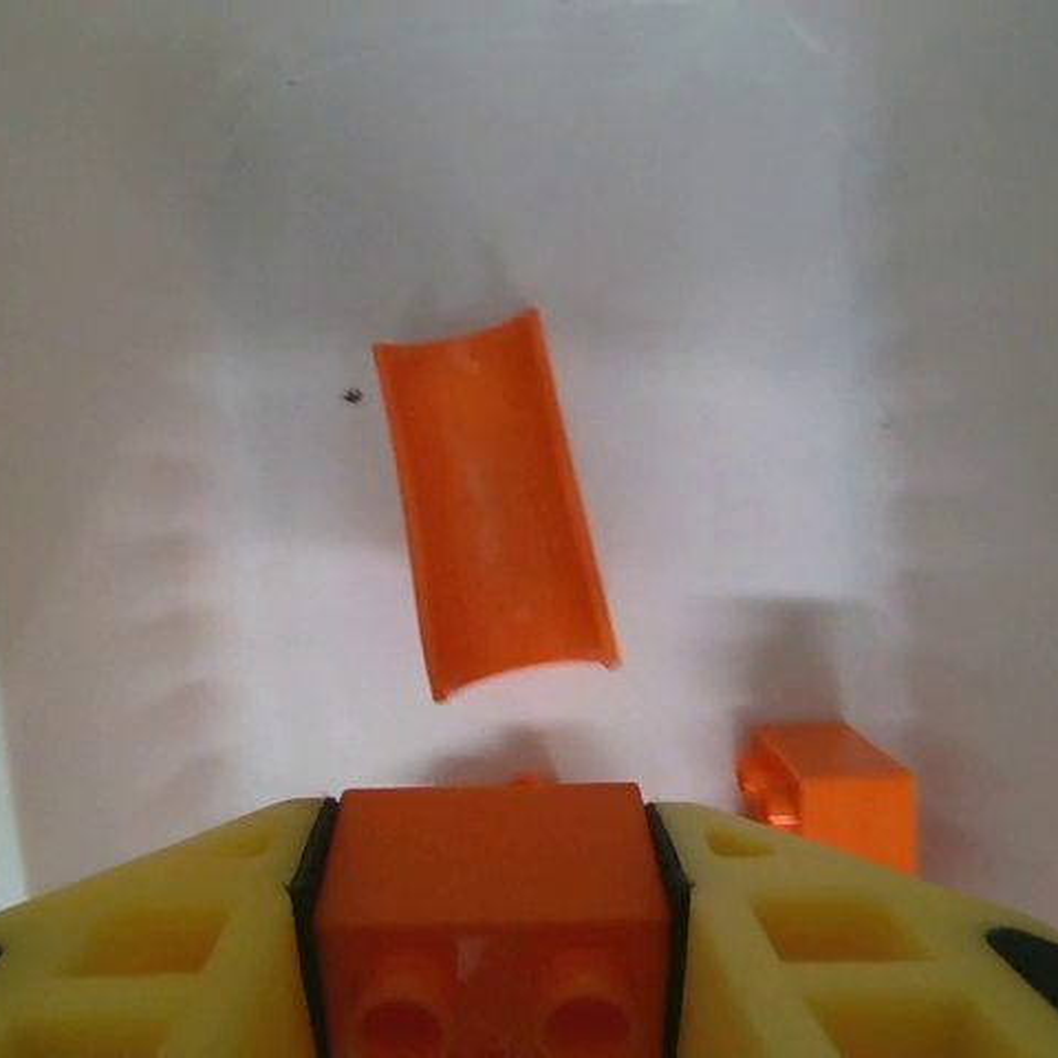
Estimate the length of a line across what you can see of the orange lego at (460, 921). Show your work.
True size ≈ 3.1 cm
Endpoints: (311, 921), (675, 921)
Apparent size = 675 - 311 = 364 px
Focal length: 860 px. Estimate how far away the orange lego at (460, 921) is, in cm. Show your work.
Depth = focal length × true size / apparent size = 860 × 3.1 / 364 = 7.3 cm
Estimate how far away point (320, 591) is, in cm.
17.9
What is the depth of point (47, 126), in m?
0.13
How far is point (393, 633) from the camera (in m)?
0.18
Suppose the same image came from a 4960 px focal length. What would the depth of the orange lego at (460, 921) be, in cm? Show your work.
Depth = focal length × true size / apparent size = 4960 × 3.1 / 364 = 42.2 cm
